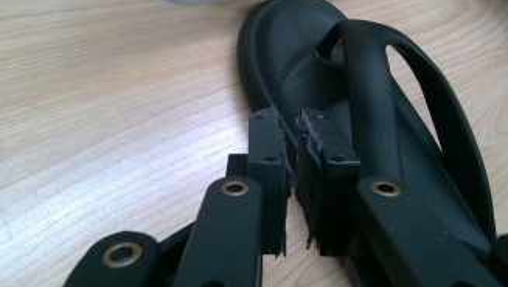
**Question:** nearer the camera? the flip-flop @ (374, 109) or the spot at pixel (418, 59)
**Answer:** the flip-flop @ (374, 109)

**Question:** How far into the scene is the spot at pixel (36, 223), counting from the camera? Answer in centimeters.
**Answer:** 16.4 centimeters

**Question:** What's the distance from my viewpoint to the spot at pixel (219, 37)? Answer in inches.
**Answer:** 9.5 inches

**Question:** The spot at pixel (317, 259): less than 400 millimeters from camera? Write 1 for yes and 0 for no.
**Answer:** 1

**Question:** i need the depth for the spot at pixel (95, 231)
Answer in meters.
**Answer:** 0.171 meters

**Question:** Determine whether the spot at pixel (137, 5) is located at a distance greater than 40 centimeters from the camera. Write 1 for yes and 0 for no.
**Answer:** 0

